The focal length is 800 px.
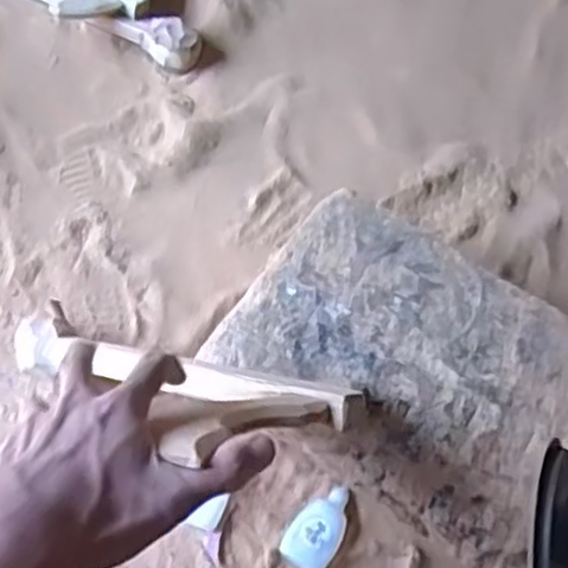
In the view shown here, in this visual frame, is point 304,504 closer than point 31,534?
No

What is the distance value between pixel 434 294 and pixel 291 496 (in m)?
0.235

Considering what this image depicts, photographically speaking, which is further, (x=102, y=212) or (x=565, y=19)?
(x=565, y=19)

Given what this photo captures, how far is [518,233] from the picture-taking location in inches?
33.80

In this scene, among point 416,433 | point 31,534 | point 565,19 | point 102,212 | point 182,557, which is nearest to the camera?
point 31,534

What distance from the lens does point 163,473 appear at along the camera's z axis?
39.1 centimetres

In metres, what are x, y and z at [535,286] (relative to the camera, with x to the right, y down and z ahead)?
(0.255, 0.002, 0.844)

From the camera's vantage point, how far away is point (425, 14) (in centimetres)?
95.4

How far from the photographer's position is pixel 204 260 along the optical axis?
835 millimetres

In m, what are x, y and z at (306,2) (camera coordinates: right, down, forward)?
(0.026, -0.332, 0.946)

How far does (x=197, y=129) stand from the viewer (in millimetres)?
870

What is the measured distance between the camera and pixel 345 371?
634 mm

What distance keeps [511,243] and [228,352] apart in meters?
0.367

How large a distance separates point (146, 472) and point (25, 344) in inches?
15.17

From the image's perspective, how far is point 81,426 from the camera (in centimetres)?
40.0

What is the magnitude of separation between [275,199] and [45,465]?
524 mm

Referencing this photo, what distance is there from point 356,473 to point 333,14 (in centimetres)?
56.7

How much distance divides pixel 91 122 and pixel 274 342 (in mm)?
389

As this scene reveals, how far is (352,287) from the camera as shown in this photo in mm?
660

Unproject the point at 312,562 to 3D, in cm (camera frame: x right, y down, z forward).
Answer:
(2.4, 24.4, 71.3)

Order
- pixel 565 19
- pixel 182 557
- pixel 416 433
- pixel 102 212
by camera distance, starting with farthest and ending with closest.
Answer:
pixel 565 19, pixel 102 212, pixel 182 557, pixel 416 433

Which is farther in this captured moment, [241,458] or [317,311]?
[317,311]

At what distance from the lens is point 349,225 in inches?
26.82
